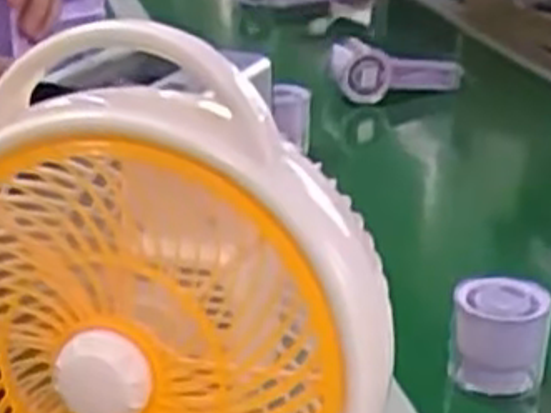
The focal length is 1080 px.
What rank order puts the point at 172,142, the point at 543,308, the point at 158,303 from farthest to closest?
the point at 543,308, the point at 158,303, the point at 172,142

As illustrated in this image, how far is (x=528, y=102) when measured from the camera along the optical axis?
1.357 m

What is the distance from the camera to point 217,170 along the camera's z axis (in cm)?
40.2

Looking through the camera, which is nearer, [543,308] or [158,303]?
[158,303]

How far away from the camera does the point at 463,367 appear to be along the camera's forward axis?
654 mm

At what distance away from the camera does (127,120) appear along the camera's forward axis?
0.406m

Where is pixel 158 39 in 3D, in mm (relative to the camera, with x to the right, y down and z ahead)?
(-43, -61, 402)

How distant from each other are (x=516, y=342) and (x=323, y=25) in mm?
1071

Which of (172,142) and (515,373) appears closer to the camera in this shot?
(172,142)

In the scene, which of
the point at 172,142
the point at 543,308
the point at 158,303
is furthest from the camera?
the point at 543,308

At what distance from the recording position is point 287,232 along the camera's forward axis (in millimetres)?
404

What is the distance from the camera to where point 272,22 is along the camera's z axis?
5.370ft

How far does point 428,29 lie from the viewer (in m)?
1.619

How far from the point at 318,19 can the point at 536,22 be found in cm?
44.2

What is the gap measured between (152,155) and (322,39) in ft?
4.102

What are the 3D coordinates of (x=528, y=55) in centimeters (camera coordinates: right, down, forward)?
(28.6, -16.9, 124.5)

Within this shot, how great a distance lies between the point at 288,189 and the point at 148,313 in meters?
0.108

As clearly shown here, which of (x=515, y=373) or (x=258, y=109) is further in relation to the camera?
(x=515, y=373)

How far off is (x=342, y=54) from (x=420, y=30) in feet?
1.521

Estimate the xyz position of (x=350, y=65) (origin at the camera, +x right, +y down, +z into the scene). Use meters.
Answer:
(0.081, -0.152, 1.190)

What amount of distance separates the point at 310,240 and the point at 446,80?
0.866 metres

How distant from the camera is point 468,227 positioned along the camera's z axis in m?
1.849

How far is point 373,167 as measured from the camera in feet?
4.230
